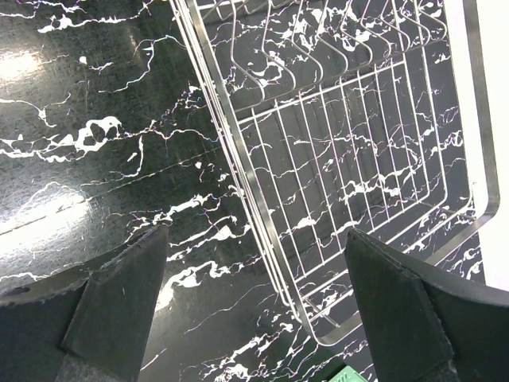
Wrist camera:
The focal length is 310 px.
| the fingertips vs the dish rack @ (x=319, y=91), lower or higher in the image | lower |
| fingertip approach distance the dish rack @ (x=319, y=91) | 25.9cm |
